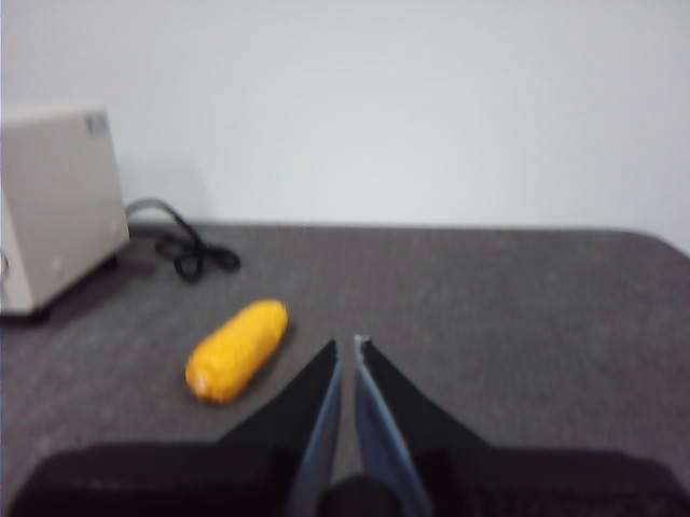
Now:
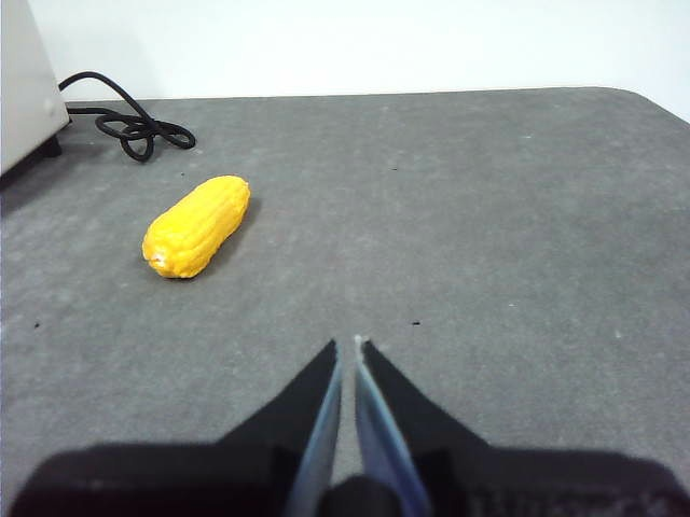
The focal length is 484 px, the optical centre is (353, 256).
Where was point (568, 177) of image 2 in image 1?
[594, 319]
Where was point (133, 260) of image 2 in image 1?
[174, 378]
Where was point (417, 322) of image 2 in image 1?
hidden
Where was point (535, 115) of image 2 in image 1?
[559, 255]
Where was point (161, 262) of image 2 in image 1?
[201, 385]
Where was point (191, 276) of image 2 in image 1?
[228, 401]
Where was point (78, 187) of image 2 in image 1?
[130, 303]
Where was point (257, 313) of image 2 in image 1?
hidden
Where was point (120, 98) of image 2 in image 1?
[177, 222]
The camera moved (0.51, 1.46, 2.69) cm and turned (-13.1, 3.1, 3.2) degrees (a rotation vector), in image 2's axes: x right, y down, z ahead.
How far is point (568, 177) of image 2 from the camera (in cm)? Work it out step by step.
Same point in image 1: (594, 319)
Lens distortion: small
Without the rotation = (594, 319) rotated by (13.1, -3.1, -3.2) degrees = (562, 195)
Parallax in y = 195 - 177 = 18 px
Pixels from centre = 195 - 256 = -61 px
Depth = (focal length * move down - pixels from centre * move ahead) / parallax = (484 * 1.46 - (-61) * 2.69) / 18 = (706.64 - (-164.09)) / 18 = 870.73 / 18 = 48.4 cm
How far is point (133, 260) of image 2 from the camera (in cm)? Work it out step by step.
Same point in image 1: (174, 378)
Lens distortion: small
Without the rotation = (174, 378) rotated by (13.1, -3.1, -3.2) degrees = (154, 277)
Parallax in x = 154 - 133 = 21 px
Pixels from centre = 154 - 353 = -199 px
Depth = (focal length * move right - pixels from centre * move ahead) / parallax = (484 * 0.51 - (-199) * 2.69) / 21 = (246.84 - (-535.31)) / 21 = 782.15 / 21 = 37.2 cm
